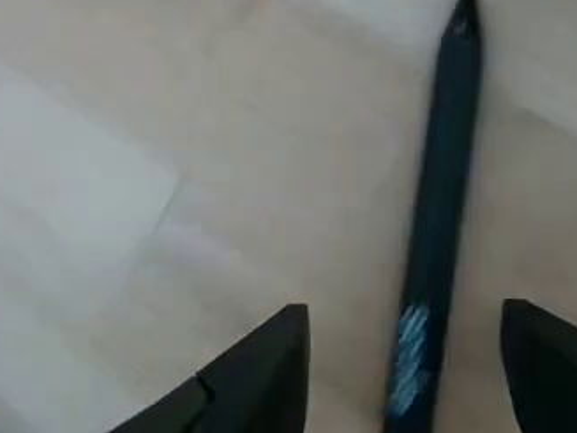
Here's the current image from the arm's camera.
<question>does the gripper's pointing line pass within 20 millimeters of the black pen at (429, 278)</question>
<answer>Yes</answer>
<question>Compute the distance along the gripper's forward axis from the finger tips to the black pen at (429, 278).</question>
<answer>1.1 centimeters</answer>
